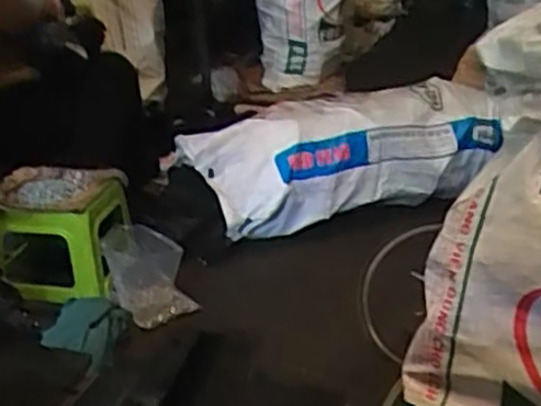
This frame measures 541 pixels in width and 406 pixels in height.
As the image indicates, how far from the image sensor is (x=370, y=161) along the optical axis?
204.6 centimetres

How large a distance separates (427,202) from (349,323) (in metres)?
0.56

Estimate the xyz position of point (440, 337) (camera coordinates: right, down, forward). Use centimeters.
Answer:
(21.2, 16.8, 95.4)

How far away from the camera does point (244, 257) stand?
1.86 metres

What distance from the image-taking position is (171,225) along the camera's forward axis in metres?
2.04

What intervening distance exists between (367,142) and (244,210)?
38.9 cm

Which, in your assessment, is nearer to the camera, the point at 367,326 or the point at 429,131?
the point at 367,326

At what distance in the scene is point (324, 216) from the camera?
6.665ft

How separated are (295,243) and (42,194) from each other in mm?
620

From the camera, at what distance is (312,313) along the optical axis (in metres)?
1.64

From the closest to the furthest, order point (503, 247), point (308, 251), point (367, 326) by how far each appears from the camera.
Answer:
point (503, 247)
point (367, 326)
point (308, 251)

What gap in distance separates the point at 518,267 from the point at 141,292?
1032 millimetres

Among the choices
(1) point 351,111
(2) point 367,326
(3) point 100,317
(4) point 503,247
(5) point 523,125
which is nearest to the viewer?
(4) point 503,247

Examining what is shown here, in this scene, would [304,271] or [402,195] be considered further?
[402,195]

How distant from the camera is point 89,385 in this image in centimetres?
72.6

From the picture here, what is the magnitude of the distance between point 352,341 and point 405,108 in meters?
0.79

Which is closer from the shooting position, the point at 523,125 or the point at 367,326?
the point at 523,125

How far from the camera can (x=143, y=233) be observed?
1785 mm

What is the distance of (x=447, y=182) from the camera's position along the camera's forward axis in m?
2.10

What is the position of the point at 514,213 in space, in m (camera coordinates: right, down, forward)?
(0.280, 0.012, 0.882)

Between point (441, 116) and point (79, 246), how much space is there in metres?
1.10

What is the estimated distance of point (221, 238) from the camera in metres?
1.91

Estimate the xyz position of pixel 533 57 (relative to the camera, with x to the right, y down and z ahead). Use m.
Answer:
(0.323, -0.179, 0.944)
